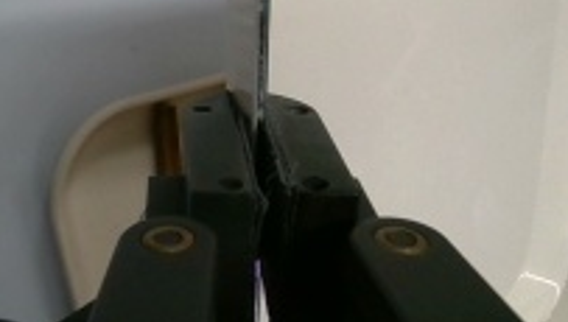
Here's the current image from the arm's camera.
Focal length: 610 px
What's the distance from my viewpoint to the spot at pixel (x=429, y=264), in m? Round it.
0.07 m
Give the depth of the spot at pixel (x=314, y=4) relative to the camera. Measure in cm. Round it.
15 cm
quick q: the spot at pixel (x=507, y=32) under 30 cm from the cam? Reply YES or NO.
YES
